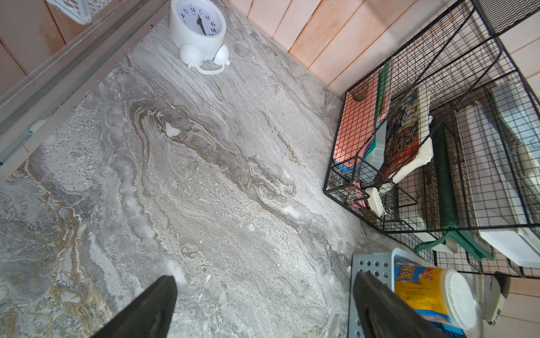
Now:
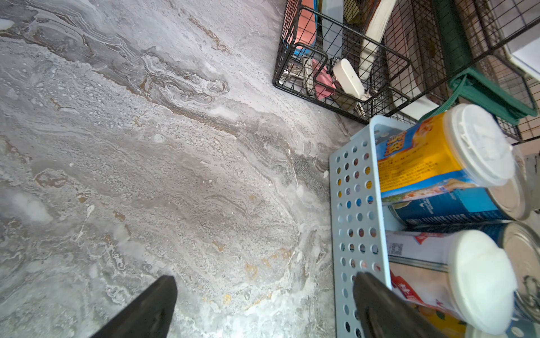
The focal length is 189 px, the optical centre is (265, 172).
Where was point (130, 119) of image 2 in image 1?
[237, 211]
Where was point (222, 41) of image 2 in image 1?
[295, 154]
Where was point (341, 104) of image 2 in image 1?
[366, 216]
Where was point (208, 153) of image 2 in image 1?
[279, 242]
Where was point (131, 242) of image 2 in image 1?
[228, 307]
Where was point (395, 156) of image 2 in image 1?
[406, 283]
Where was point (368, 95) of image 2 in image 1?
[385, 213]
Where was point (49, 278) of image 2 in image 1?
[181, 327]
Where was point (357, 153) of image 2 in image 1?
[378, 267]
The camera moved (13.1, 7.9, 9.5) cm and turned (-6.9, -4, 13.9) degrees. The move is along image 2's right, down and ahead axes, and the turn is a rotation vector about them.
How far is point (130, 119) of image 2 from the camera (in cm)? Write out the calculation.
In image 1: (237, 211)
Lens distortion: small
Without the rotation = (237, 211) rotated by (6.9, 4, -13.9) degrees = (258, 192)
Parallax in x = 258 − 130 = 128 px
Pixels from centre = 258 − 265 = -7 px
Depth = (focal length × move right − pixels from centre × move ahead) / parallax = (189 × 13.1 − (-7) × 9.5) / 128 = (2475.9 − (-66.5)) / 128 = 2542.4 / 128 = 19.9 cm
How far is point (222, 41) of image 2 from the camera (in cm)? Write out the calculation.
In image 1: (295, 154)
Lens distortion: small, but non-square pixels can throw off triangulation
Depth ≈ 26.8 cm
